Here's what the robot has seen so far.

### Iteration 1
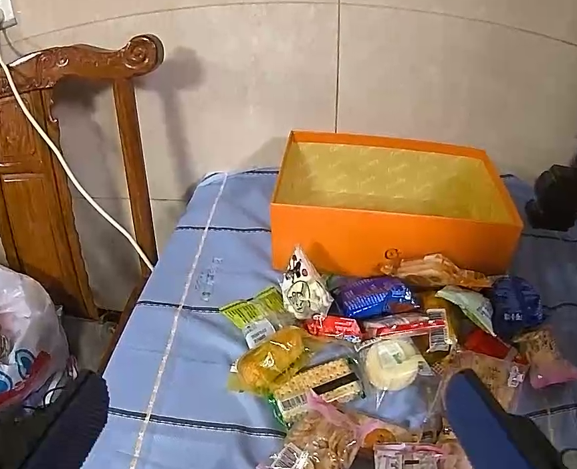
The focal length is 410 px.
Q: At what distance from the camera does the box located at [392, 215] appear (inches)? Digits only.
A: 19.3

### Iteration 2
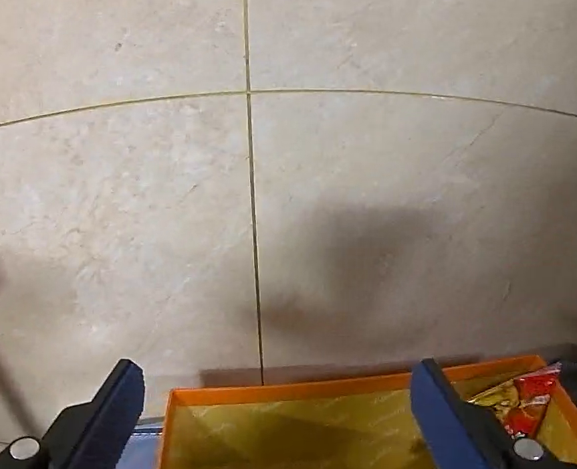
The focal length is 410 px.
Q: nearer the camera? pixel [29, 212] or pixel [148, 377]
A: pixel [29, 212]
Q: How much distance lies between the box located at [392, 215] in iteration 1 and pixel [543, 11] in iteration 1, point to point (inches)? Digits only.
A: 17.8
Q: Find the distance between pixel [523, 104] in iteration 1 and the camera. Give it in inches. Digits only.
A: 24.3
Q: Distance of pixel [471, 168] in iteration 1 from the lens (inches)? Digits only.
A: 25.7
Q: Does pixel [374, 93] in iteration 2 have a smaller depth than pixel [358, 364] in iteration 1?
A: Yes
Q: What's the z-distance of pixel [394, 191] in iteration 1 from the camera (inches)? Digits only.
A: 28.0
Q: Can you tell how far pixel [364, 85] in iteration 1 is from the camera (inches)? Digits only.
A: 25.7
